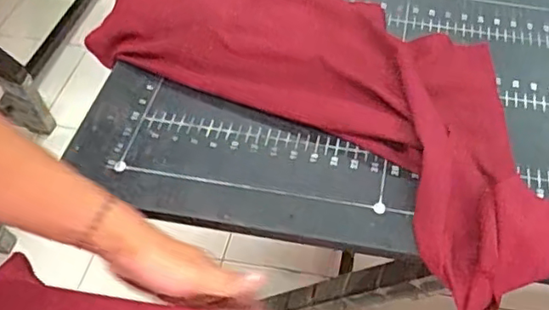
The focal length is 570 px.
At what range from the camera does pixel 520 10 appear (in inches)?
26.76

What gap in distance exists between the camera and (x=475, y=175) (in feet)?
1.702

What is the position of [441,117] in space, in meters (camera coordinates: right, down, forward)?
(0.165, -0.036, 0.550)

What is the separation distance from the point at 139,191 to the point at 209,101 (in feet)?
0.397

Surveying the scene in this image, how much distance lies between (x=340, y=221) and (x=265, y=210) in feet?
0.225

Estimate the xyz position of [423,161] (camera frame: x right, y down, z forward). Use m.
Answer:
(0.143, 0.007, 0.540)

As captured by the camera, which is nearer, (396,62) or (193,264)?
(193,264)

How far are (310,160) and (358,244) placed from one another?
0.103m

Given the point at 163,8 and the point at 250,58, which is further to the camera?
the point at 163,8

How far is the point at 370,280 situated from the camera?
0.865 metres

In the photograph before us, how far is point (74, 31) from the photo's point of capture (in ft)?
7.132

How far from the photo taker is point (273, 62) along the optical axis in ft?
1.978

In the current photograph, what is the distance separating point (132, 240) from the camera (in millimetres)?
489

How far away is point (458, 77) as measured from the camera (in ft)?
1.926

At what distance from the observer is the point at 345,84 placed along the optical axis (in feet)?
1.904

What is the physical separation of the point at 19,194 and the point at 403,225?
12.29 inches

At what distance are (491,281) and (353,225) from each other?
5.03 inches

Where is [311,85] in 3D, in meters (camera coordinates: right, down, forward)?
(0.038, -0.071, 0.587)

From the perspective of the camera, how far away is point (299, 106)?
586 mm

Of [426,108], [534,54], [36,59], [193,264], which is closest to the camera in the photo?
[193,264]

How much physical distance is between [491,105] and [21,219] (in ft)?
1.405

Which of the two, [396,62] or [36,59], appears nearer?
[396,62]

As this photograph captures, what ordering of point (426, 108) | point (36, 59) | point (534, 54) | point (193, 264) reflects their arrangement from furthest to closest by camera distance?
point (36, 59) → point (534, 54) → point (426, 108) → point (193, 264)
